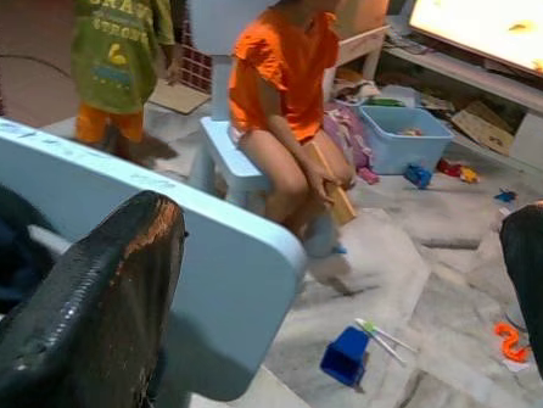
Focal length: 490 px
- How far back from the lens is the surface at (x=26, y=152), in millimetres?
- About 405 millimetres.
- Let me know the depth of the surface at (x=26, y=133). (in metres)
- It's about 0.417 metres away.
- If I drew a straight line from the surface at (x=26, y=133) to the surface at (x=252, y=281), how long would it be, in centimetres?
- About 22.6 centimetres apart.
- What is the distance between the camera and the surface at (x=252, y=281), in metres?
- Roughly 0.380 metres.
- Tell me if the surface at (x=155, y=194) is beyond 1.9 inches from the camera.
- Yes.
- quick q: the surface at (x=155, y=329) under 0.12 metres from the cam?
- Yes.
